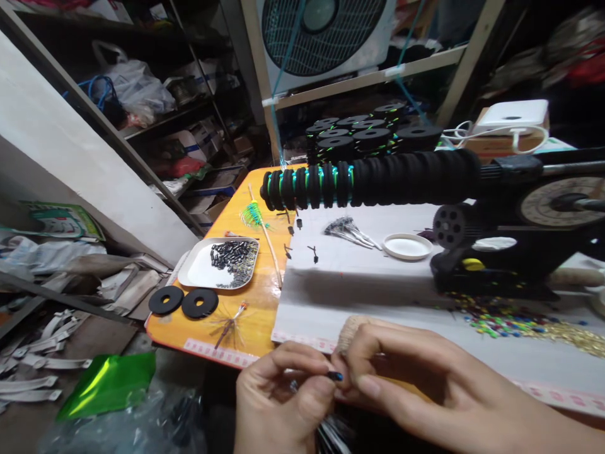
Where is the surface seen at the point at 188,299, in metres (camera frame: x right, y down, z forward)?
(-0.172, 0.152, 0.277)

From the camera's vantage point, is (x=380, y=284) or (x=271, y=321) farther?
(x=380, y=284)

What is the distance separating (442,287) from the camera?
291 millimetres

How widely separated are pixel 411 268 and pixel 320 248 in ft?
0.379

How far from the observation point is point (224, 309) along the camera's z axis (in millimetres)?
277

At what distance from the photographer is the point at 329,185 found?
244mm

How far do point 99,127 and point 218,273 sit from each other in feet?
2.703

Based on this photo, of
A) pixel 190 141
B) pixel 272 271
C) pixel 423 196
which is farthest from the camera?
pixel 190 141

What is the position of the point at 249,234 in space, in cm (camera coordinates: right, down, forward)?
(-10.7, 2.1, 40.7)

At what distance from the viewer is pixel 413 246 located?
13.58 inches

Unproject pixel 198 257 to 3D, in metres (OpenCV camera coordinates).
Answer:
(-0.198, 0.080, 0.357)

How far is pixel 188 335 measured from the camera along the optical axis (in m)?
0.246

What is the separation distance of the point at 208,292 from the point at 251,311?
0.076m

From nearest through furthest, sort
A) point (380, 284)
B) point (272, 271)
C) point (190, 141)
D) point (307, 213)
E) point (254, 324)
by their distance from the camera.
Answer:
point (254, 324) → point (380, 284) → point (272, 271) → point (307, 213) → point (190, 141)

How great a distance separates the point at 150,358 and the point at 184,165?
1.252 meters

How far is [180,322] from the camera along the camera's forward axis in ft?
0.853

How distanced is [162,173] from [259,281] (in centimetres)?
108.3

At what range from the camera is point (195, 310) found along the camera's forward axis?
0.873ft

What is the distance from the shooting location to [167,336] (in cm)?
24.4

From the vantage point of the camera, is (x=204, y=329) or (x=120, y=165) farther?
(x=120, y=165)

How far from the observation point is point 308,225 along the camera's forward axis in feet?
1.308

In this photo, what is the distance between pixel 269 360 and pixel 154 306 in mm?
223

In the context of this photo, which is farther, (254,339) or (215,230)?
(215,230)
